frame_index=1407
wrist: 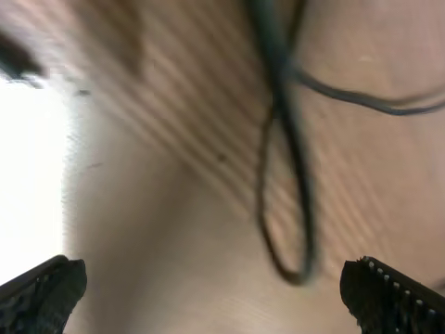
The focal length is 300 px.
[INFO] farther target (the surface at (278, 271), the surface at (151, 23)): surface at (278, 271)
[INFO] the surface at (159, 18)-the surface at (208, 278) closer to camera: surface at (159, 18)
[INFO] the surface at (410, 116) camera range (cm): 24.7
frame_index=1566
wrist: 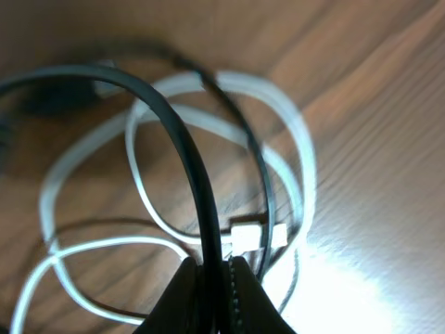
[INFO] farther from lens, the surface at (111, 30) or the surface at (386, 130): surface at (386, 130)
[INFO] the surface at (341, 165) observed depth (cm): 15.1
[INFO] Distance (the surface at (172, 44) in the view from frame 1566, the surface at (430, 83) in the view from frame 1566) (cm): 12.7
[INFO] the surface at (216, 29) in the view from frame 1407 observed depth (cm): 15.8
